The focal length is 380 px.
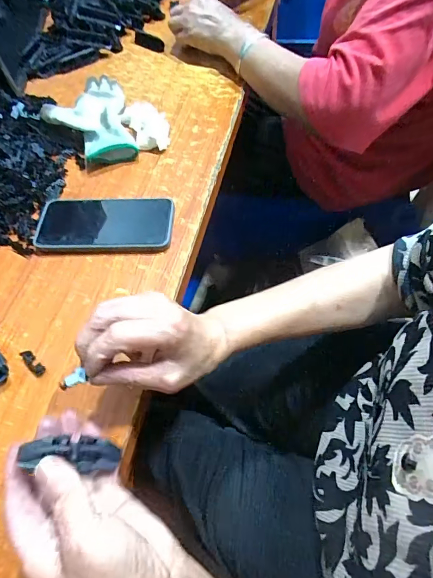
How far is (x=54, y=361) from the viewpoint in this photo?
38.8cm

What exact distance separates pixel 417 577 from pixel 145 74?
0.729 metres

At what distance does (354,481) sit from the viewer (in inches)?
12.85

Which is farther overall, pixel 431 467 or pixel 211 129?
pixel 211 129

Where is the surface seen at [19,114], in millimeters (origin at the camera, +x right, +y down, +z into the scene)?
(-302, -268, 582)

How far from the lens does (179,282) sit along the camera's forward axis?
425 millimetres

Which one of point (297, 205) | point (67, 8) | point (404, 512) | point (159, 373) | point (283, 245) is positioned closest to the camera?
point (404, 512)

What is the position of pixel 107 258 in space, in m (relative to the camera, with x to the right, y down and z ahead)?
(-0.128, -0.036, 0.449)

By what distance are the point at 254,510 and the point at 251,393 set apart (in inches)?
5.10

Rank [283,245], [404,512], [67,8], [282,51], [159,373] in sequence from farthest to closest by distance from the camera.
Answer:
[283,245] → [67,8] → [282,51] → [159,373] → [404,512]

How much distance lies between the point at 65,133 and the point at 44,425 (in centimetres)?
44.2

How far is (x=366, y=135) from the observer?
0.560m

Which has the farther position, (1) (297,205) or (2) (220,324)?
(1) (297,205)

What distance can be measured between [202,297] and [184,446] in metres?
0.678

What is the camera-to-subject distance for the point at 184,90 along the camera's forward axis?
2.043 feet

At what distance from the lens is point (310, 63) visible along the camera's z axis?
51.6 centimetres

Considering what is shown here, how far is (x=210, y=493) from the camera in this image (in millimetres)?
445

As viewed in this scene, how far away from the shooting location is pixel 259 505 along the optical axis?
1.424 feet

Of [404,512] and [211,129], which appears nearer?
[404,512]

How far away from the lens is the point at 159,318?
298 mm

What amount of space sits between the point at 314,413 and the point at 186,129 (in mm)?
440

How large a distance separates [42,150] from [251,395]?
44.9 cm

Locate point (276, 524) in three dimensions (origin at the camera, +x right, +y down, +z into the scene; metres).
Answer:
(0.067, 0.262, 0.421)
